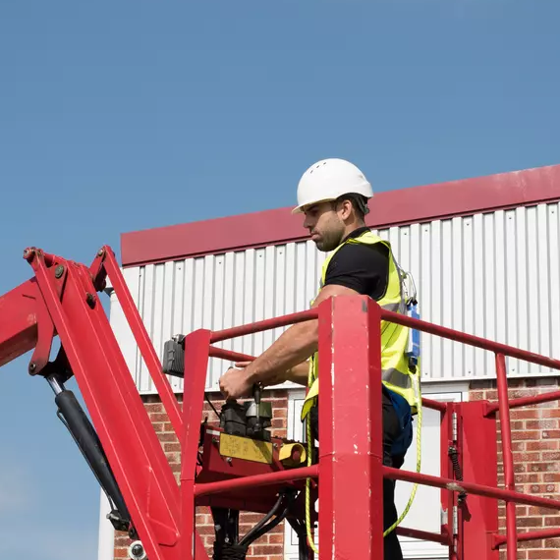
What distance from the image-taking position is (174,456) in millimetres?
12621

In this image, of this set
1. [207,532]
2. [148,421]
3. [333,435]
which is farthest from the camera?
[207,532]

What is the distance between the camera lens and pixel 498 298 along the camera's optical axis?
12.3 m

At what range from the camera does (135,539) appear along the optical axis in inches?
294

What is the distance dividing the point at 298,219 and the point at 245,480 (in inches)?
277

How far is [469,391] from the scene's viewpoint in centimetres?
1214

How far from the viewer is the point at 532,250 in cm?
1230

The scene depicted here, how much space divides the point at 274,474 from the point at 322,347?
1.85 feet

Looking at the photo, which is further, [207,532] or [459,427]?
[207,532]

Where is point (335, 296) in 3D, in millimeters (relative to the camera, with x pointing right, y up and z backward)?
(237, -69, -6159)

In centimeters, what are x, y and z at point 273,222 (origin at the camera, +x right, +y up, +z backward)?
(-6, 52, -1305)

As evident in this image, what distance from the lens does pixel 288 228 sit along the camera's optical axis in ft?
42.6

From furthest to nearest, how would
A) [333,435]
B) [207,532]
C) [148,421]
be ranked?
[207,532]
[148,421]
[333,435]

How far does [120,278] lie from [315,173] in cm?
156

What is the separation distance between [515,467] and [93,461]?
507cm

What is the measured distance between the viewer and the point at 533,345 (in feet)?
39.8

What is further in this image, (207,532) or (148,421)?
(207,532)

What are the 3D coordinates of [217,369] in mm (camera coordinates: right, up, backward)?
(-552, -795, -12777)

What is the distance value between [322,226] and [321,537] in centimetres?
172

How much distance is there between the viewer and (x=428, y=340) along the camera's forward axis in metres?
12.3

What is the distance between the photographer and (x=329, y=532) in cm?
573

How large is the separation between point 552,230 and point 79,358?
554 cm
